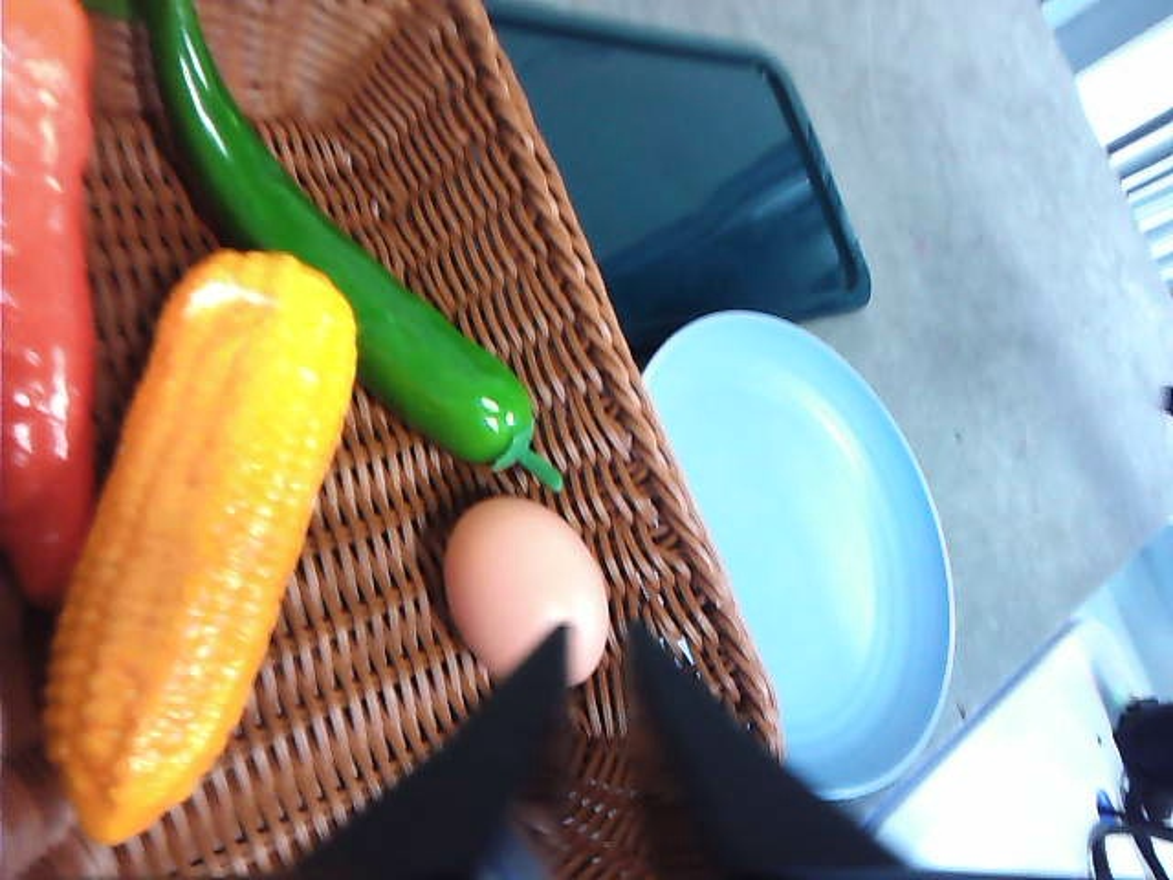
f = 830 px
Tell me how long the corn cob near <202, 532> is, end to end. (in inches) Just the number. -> 5.2
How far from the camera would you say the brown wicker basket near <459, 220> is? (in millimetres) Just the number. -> 276
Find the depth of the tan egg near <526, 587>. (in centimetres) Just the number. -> 23.1
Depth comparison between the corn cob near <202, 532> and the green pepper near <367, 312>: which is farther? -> green pepper
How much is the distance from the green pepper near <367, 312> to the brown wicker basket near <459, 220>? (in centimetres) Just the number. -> 5.5
